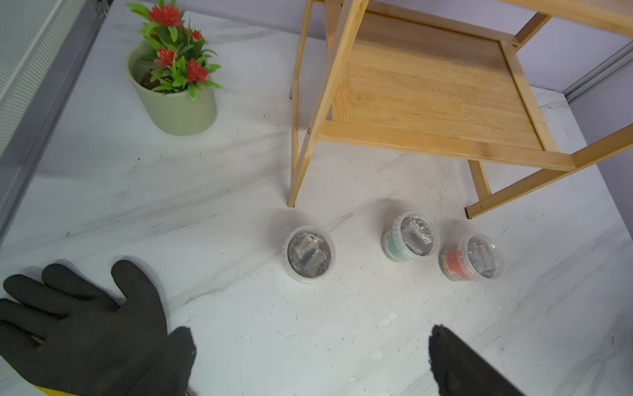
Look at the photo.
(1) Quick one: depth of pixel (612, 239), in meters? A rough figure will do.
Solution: 0.54 meters
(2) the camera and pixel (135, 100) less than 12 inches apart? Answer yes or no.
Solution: no
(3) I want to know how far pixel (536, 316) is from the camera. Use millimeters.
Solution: 429 millimeters
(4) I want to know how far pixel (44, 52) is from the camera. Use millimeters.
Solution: 222 millimeters
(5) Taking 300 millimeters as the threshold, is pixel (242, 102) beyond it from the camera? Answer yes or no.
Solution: yes
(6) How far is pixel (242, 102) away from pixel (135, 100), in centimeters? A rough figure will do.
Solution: 17 centimeters
